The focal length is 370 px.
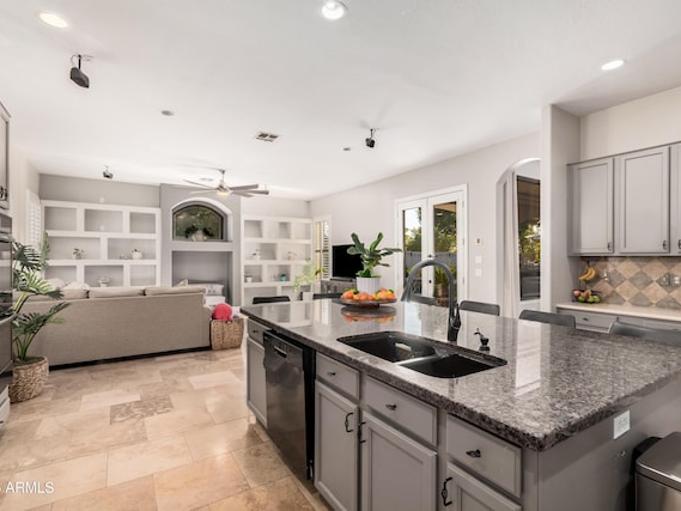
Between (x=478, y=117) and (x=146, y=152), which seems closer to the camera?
(x=478, y=117)

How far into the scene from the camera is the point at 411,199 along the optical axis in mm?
6286

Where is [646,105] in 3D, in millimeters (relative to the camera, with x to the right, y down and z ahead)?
(2935, -1432, 3510)

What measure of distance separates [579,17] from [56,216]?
843cm

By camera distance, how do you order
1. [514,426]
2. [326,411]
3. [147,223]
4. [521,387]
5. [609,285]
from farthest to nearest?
[147,223]
[609,285]
[326,411]
[521,387]
[514,426]

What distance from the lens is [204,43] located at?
264cm

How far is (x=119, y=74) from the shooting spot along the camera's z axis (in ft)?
10.1

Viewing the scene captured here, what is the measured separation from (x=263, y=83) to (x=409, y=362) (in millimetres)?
2703

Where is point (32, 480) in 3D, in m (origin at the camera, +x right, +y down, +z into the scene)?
(-1.82, 1.33, 2.27)

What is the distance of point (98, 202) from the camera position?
751 centimetres

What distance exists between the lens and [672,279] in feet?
11.3

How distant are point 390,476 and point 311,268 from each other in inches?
316

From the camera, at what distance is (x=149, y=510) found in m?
1.98

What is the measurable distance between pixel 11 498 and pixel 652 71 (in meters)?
5.30

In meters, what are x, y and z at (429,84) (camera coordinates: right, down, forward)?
(0.76, -1.47, 3.21)

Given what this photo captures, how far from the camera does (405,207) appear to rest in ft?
21.2

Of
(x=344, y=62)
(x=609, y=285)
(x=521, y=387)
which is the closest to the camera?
(x=521, y=387)

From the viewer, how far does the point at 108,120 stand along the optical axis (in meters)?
4.11

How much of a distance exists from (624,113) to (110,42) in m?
4.53

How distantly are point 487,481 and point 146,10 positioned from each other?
2916 millimetres

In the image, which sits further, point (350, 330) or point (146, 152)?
point (146, 152)

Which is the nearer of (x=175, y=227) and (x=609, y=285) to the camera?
(x=609, y=285)

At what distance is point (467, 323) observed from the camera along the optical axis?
7.31ft
